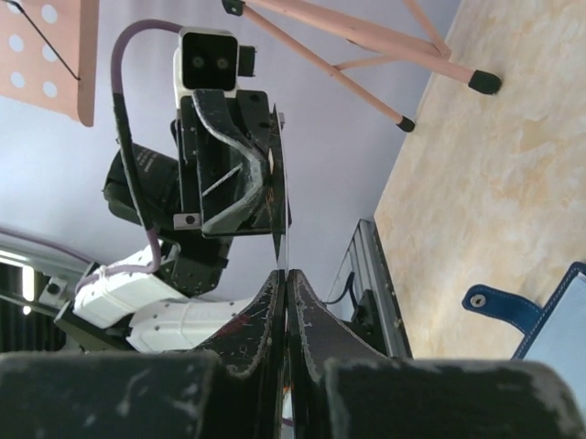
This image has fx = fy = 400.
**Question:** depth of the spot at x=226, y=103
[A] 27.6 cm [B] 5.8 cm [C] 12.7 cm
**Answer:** A

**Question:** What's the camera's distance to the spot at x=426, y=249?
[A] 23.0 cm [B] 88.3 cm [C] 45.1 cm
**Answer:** C

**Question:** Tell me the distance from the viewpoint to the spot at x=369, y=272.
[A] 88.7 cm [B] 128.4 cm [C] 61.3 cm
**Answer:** C

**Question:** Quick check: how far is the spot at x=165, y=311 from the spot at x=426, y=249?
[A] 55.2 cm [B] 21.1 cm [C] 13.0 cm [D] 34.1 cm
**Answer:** D

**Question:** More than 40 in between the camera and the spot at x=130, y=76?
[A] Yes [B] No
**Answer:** B

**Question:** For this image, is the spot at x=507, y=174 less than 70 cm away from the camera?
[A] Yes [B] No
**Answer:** A

